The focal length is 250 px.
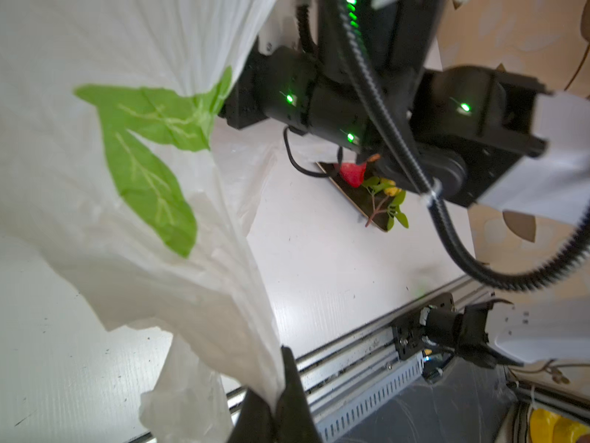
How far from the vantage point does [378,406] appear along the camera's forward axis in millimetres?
434

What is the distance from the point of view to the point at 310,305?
0.384 m

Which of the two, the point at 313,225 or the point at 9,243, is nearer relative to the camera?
the point at 9,243

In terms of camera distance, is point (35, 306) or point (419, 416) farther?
point (419, 416)

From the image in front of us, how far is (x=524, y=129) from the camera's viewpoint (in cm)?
15.0

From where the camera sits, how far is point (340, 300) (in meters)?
0.415

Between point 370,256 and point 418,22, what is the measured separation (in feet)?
1.236

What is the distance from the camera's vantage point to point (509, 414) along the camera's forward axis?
25.93 inches

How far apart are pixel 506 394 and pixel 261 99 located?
2.923 feet

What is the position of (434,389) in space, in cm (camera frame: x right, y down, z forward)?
(27.9, 31.7, 51.9)

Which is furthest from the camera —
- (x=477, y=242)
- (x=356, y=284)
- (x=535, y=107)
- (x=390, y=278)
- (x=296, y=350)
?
(x=477, y=242)

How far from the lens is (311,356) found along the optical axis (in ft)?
1.233

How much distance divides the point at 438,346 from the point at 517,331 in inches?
7.65

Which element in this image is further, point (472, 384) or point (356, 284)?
point (472, 384)

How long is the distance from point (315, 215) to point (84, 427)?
14.14 inches

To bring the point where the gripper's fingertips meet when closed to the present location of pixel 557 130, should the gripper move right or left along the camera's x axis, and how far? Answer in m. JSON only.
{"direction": "right", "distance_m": 0.152}

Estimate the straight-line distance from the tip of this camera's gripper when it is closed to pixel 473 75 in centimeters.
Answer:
19.2

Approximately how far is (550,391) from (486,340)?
1.533 feet

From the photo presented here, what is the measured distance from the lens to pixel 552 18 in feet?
1.830

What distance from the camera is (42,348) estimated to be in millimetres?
217

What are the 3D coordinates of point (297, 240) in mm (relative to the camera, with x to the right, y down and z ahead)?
(3, 27, 382)

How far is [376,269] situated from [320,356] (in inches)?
7.01

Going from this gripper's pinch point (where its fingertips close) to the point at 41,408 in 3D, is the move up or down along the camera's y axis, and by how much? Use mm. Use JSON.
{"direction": "down", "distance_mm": 113}

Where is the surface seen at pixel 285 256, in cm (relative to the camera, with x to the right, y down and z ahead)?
(-1.6, 4.8, 36.8)

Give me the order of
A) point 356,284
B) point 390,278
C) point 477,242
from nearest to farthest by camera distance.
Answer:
point 356,284, point 390,278, point 477,242

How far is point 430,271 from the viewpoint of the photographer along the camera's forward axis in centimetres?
55.4

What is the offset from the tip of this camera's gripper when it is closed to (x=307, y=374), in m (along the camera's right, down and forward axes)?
(0.026, 0.162, 0.275)
